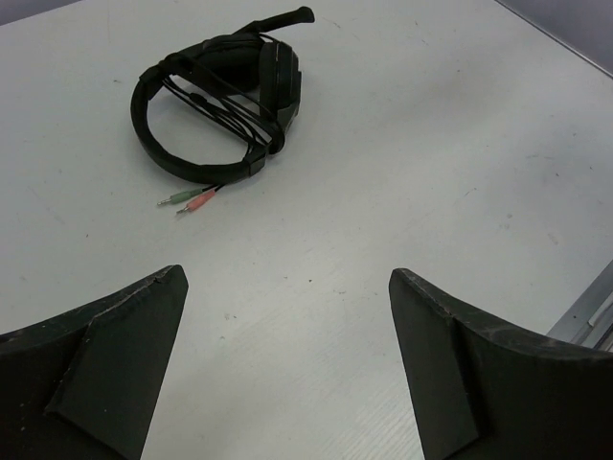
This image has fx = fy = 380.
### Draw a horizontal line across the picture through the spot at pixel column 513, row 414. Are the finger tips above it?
yes

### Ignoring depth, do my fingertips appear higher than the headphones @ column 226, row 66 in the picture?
no

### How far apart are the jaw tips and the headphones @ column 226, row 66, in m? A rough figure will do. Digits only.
0.33

